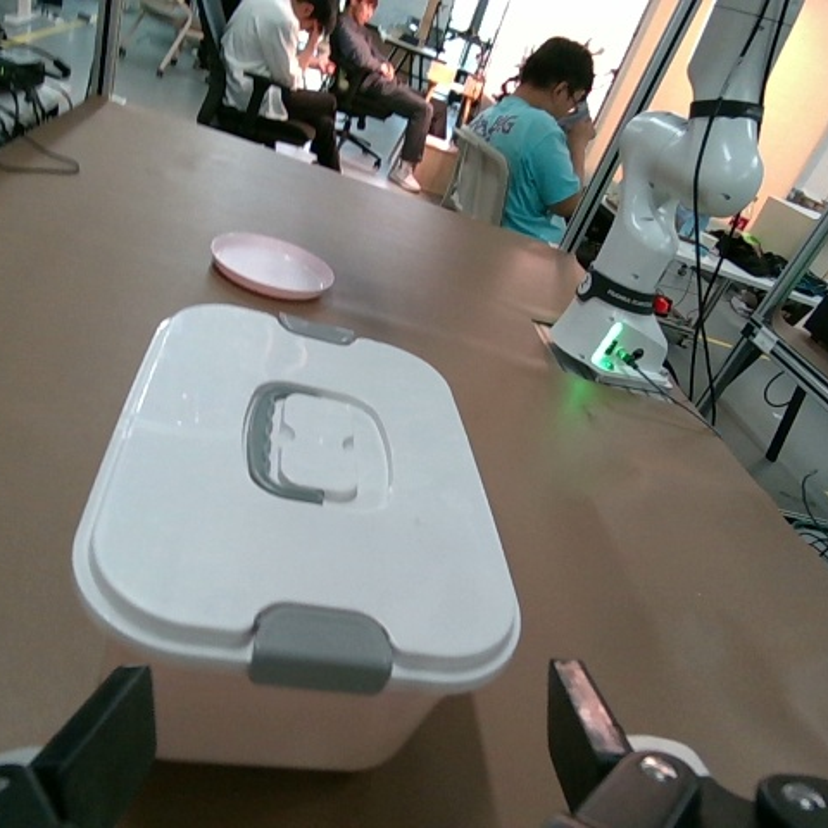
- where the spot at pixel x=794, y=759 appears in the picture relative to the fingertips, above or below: below
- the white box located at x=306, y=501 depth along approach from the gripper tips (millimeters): 216
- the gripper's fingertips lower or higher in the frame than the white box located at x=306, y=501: lower
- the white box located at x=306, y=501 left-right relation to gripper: left
